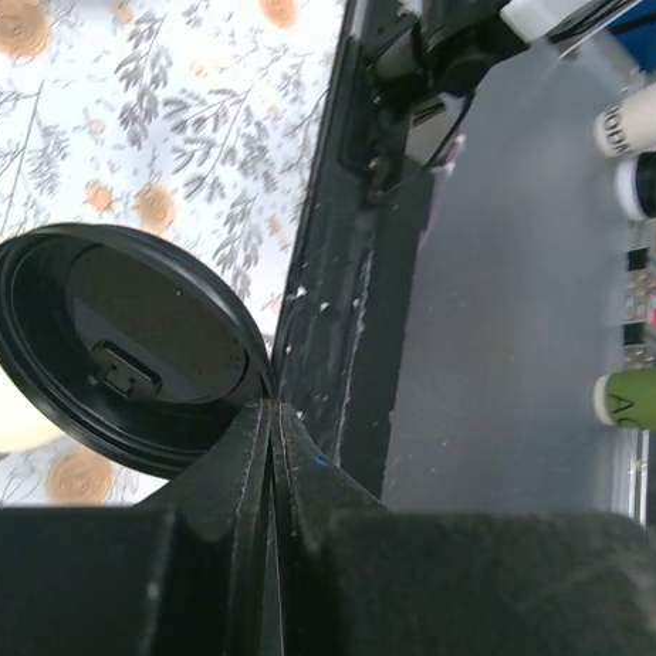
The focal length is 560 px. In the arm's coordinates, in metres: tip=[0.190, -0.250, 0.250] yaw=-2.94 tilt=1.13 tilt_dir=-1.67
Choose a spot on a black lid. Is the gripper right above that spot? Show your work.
Black lid: pixel (117, 350)
Where the gripper would land: (221, 416)
Offset right in the picture ≈ -0.030 m
Offset up in the picture ≈ 0.019 m
Picture right, in the arm's axes = (cos(yaw), sin(yaw)) = (cos(-2.94), sin(-2.94)) = (-0.980, -0.200)
Picture up, in the arm's axes = (-sin(yaw), cos(yaw)) = (0.200, -0.980)
Move = offset right × picture right + offset up × picture up = -0.030 × (-0.980, -0.200) + 0.019 × (0.200, -0.980) = (0.033, -0.013) m
New position = tip + move = (0.190, -0.250) + (0.033, -0.013) = (0.223, -0.263) m
Distance to move = √(0.033² + (-0.013)²) = 0.035 m
Lined up (within 0.02 m)? 0.035 ≥ 0.02, so no
